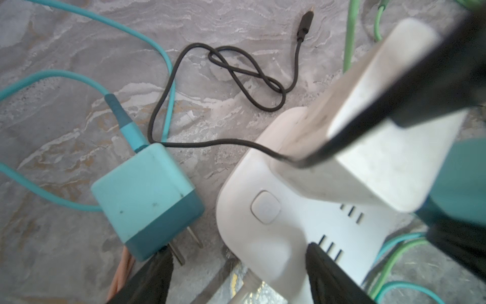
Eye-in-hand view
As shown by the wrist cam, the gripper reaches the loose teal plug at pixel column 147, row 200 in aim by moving up.
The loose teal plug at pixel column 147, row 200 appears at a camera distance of 0.086 meters.
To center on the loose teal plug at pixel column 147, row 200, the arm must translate left.
